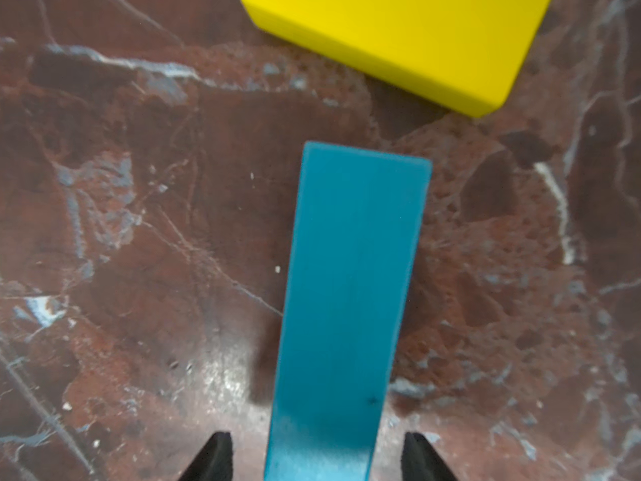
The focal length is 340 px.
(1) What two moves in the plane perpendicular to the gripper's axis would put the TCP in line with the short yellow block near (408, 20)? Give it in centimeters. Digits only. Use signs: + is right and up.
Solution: [2, 10]
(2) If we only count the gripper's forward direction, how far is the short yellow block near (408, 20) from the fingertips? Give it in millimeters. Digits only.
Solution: 20
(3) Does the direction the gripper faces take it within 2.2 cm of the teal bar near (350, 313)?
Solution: Nope.
